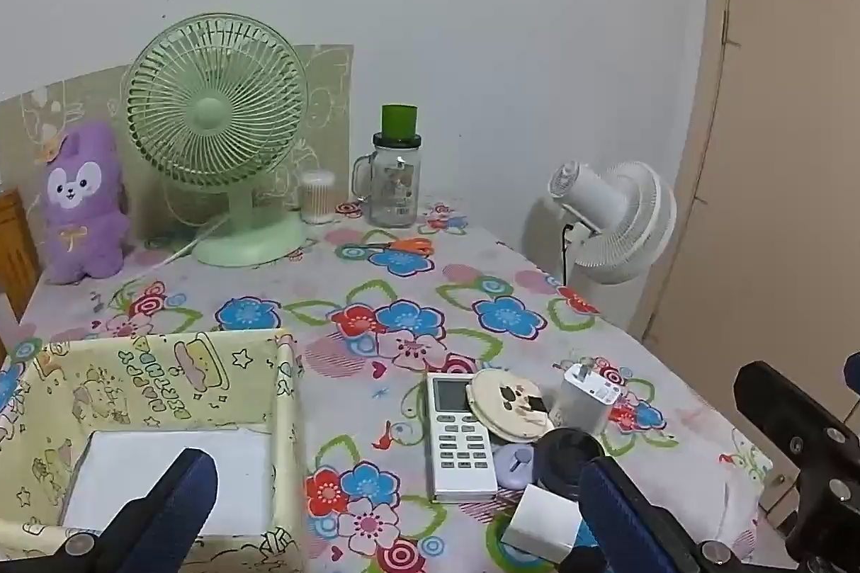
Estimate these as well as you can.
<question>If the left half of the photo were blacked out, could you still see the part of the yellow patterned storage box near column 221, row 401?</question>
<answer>no</answer>
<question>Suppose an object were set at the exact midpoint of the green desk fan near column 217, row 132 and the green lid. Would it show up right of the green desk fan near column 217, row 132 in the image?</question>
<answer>yes</answer>
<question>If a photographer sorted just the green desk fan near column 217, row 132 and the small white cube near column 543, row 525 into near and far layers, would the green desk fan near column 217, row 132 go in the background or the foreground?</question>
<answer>the background</answer>
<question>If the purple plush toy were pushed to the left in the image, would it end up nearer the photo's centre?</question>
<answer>no</answer>
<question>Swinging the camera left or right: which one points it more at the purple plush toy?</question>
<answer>left</answer>
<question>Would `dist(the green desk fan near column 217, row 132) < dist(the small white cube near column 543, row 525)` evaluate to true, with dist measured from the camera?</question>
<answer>no</answer>
